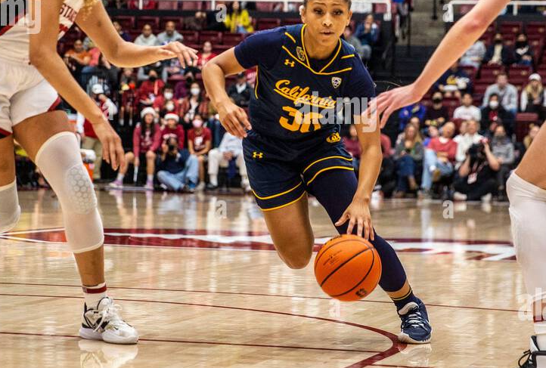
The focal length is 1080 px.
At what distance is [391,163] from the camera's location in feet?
53.5

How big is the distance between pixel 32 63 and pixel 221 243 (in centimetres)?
472

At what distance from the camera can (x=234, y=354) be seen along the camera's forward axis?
4.31m

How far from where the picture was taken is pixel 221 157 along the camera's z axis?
655 inches

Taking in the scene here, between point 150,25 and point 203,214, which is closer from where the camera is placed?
point 203,214

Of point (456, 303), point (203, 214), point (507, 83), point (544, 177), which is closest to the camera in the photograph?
point (544, 177)

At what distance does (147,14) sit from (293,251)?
16.1 m

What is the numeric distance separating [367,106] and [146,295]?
72.5 inches

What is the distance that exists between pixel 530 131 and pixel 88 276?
11.5m

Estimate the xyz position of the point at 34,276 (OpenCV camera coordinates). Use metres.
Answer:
(-1.42, 0.55, 6.55)

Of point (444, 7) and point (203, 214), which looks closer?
point (203, 214)

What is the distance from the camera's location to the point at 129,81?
58.4 ft

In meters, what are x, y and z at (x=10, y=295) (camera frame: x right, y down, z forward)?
(-1.37, 0.58, 5.78)

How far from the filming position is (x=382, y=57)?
61.2 feet

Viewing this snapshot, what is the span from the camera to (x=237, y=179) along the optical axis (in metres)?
17.3

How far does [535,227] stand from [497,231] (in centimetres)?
718

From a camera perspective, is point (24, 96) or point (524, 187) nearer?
point (524, 187)

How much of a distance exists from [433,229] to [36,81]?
6667 mm

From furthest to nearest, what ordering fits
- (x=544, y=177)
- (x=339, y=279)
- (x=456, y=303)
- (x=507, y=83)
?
1. (x=507, y=83)
2. (x=456, y=303)
3. (x=339, y=279)
4. (x=544, y=177)

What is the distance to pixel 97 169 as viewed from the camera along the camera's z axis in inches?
677

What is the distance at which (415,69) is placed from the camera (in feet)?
61.4

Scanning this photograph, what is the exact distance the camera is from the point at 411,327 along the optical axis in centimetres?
471

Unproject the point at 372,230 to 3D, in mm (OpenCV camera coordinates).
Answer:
(430, 200, 4672)
